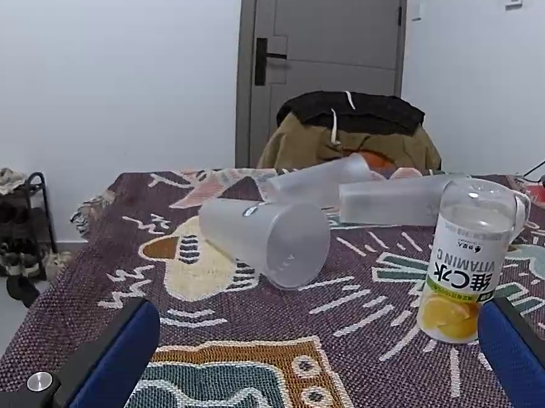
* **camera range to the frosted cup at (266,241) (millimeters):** 331
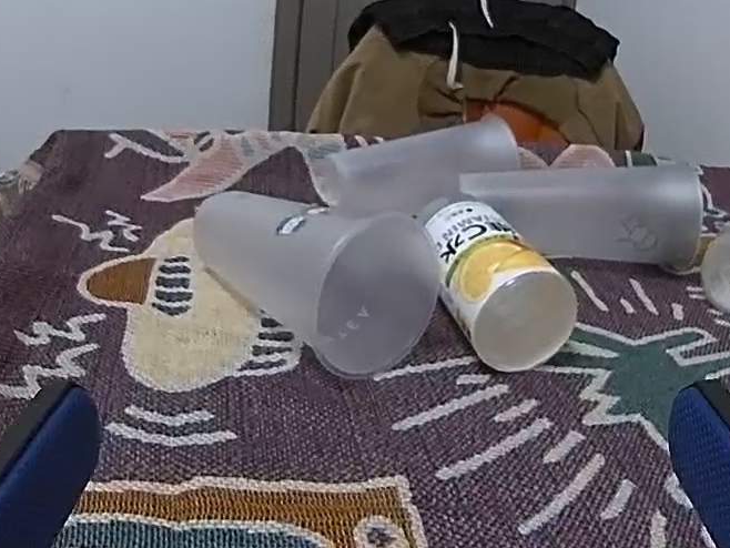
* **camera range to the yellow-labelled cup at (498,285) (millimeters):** 339
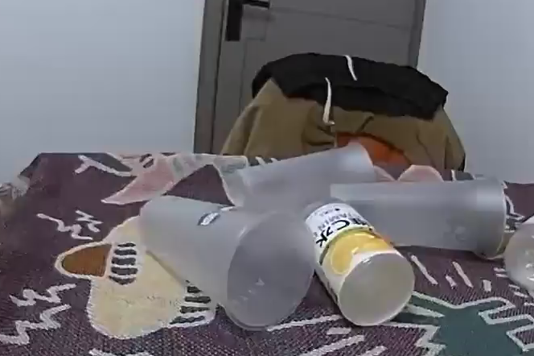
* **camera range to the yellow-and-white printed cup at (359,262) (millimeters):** 344
